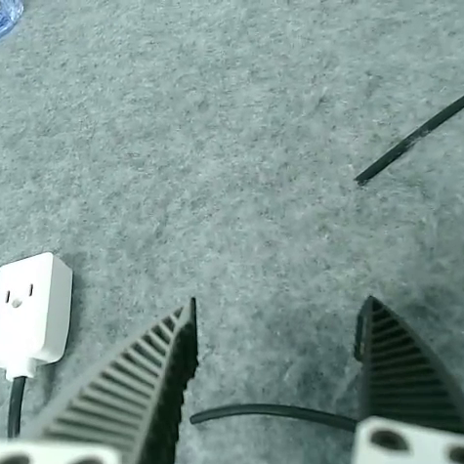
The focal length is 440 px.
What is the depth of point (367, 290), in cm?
16.7
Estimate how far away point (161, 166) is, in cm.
21.6
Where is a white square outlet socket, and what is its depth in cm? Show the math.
Pixel: (29, 308)
Edges: (21, 380), (39, 254)
Size in the image = sqrt((39 - 21)^2 + (380 - 254)^2) = 127 px
Physical size ≈ 5.1 cm
Depth = focal length * physical size / size in the image = 440 * 5.1 / 127 = 17.7 cm
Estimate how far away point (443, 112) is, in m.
0.190
